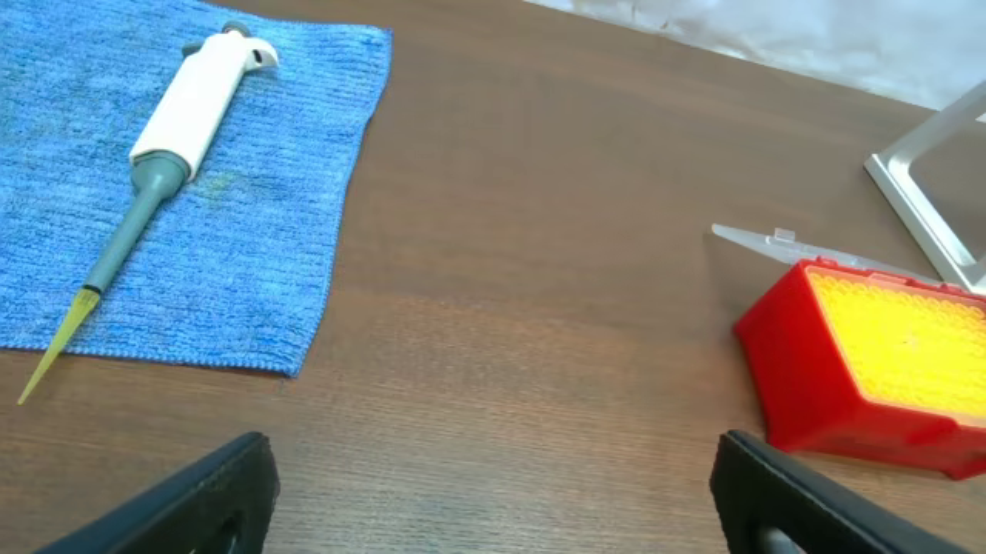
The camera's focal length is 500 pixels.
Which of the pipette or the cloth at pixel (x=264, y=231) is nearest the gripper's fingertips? The cloth.
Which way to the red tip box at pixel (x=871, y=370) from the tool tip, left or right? Right.
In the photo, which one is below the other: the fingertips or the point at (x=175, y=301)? The fingertips.
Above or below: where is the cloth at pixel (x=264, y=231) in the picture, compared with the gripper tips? Above.
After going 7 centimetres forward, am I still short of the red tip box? Yes.
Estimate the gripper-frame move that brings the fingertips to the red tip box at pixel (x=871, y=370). Right by 16.9 centimetres, then down by 6.3 centimetres, then forward by 12.4 centimetres.
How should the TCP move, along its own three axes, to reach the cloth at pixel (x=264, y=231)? Left by 12.8 centimetres, then down by 2.2 centimetres, then forward by 17.1 centimetres.
